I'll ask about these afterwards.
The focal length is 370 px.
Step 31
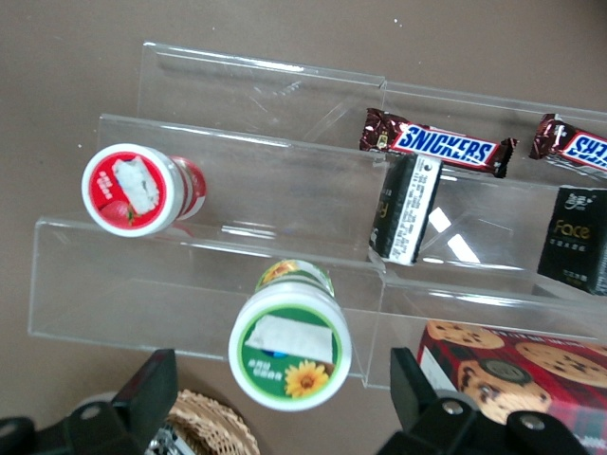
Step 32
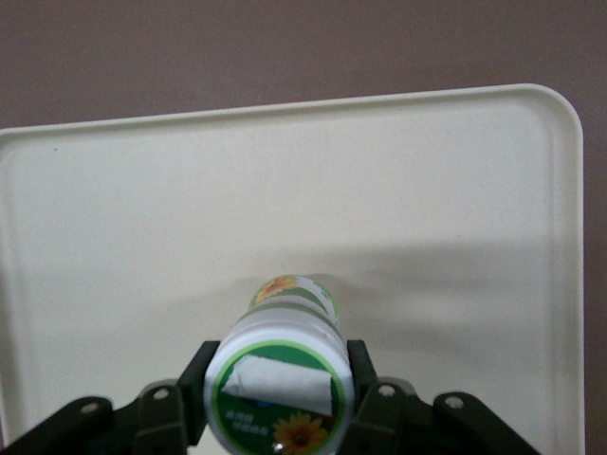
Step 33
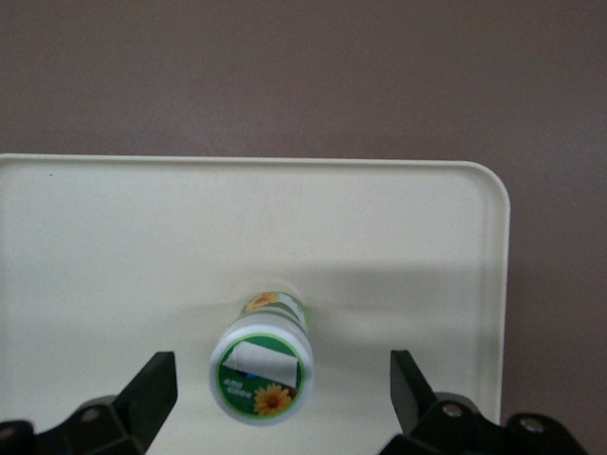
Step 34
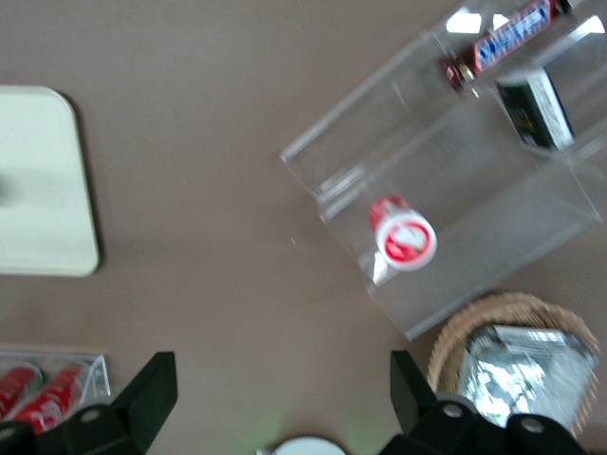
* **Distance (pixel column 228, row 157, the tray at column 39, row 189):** 10.9 in
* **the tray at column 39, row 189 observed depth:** 20.3 in
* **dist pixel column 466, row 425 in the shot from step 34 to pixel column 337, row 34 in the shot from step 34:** 18.0 in
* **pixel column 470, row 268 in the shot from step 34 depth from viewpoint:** 21.2 in
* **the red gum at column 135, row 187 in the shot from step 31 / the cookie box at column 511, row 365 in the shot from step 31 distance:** 9.0 in
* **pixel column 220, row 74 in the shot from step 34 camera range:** 18.2 in
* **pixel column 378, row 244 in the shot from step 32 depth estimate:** 9.3 in
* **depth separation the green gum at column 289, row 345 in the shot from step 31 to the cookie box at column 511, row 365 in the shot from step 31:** 1.2 in
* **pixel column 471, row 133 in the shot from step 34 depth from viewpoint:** 18.7 in
